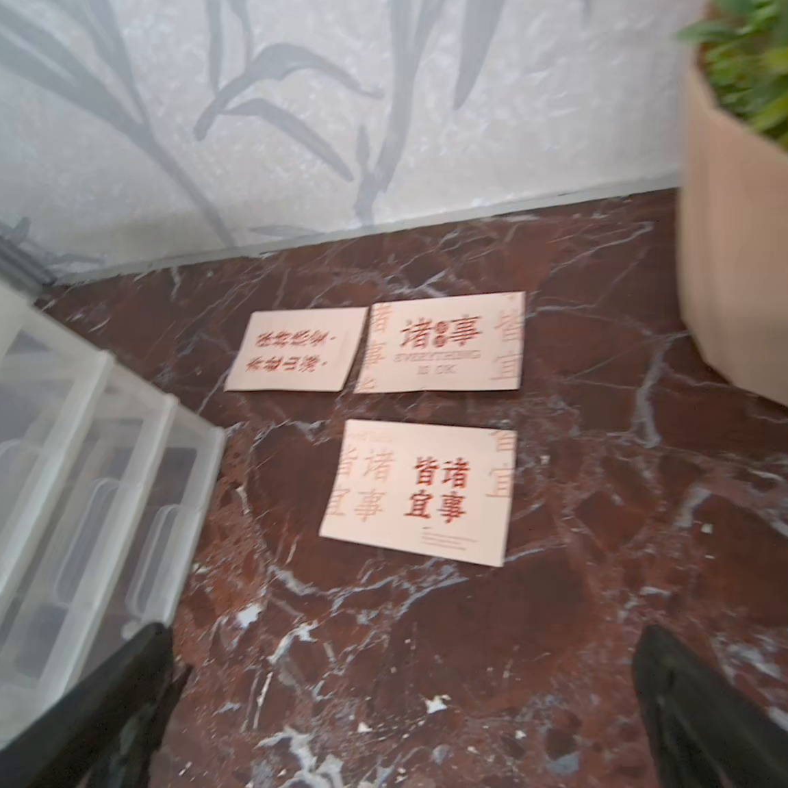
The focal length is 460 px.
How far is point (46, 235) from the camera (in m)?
0.684
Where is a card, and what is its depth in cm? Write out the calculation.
Pixel: (425, 481)
Opposite edges: (337, 474), (510, 499)
Size in pixels = √((510 - 337)² + (499 - 474)²) = 175 px
Physical size ≈ 14.3 cm
Distance from the camera = focal length × physical size / size in pixels = 460 × 14.3 / 175 = 37.6 cm
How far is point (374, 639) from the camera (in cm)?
32.0
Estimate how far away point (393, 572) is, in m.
0.337
